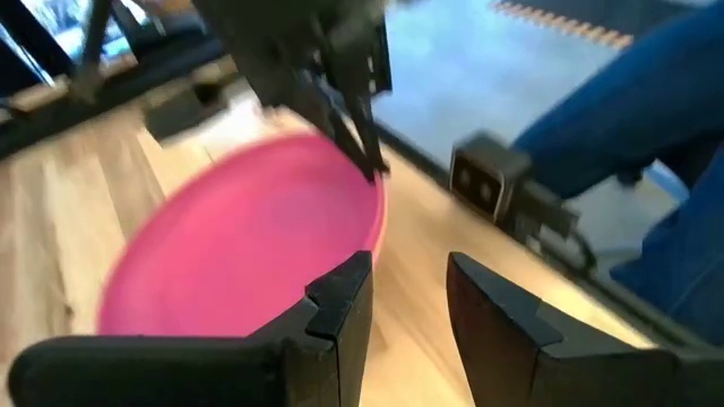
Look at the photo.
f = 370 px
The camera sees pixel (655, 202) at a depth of one hundred centimetres.
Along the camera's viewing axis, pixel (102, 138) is forty-three centimetres out.
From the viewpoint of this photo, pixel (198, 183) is thirty-one centimetres away.
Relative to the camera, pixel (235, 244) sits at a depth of twenty-eight centimetres.
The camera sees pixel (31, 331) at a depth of twenty-seven centimetres.
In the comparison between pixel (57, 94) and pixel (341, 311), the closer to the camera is pixel (341, 311).
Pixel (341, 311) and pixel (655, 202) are one hundred twenty-three centimetres apart.
